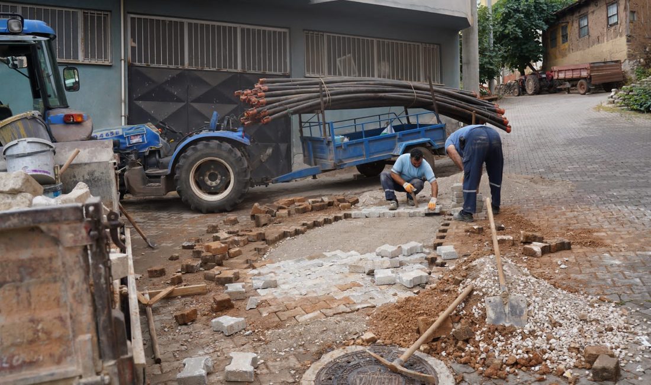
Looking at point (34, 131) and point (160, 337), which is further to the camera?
point (34, 131)

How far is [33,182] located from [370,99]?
345 inches

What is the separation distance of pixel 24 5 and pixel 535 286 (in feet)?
36.9

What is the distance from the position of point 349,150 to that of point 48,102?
5.70 m

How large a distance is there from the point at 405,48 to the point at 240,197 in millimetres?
8246

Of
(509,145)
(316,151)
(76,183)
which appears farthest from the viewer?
(509,145)

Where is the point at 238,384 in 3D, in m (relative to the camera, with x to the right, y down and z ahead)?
(-0.57, 1.27, 3.55)

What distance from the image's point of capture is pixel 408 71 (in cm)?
1581

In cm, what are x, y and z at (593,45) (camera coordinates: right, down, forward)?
(1420, -777, 2855)

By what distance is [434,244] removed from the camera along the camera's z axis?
6.39 meters

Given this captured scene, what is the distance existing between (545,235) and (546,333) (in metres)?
3.00

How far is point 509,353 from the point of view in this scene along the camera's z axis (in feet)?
12.1

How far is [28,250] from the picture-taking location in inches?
88.7

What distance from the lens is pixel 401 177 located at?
879cm

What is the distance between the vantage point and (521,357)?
3.63m

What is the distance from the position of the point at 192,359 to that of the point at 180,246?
3940 mm

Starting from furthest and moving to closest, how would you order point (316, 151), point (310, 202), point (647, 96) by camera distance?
point (647, 96) → point (316, 151) → point (310, 202)

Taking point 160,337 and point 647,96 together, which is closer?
point 160,337

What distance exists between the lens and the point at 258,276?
5.68 meters

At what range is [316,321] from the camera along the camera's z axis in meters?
4.41

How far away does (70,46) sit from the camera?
37.6 feet

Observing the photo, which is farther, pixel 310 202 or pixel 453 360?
pixel 310 202

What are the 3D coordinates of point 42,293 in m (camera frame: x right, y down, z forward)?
(-1.20, 0.43, 2.28)
